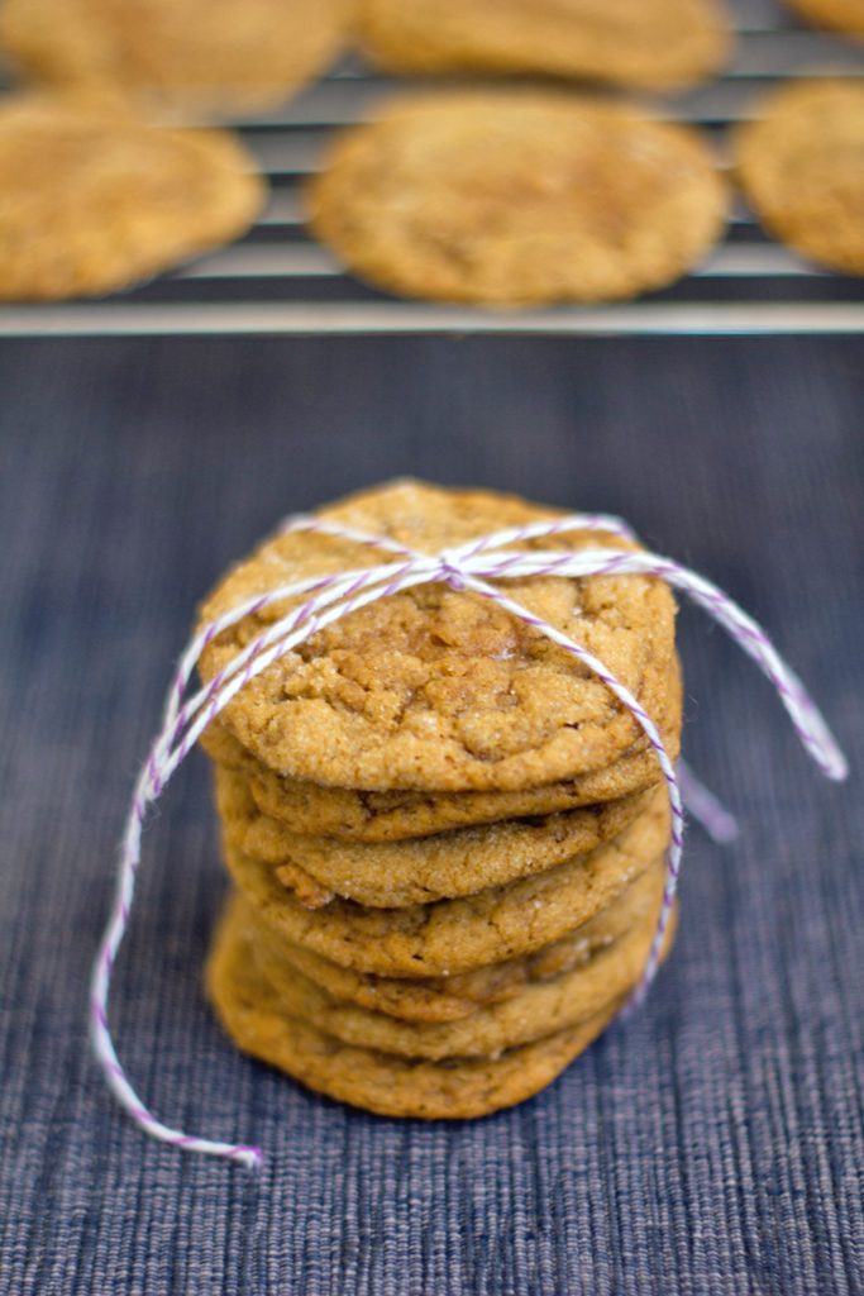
the stack of cookies located at [439, 819] span across = 7 cm
length estimate for the cookie located at [440, 661] = 7 cm
the blurred cookie located at [518, 199] estimated length = 8 cm
the blurred cookie located at [518, 199] vs the cookie located at [440, 661] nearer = the cookie
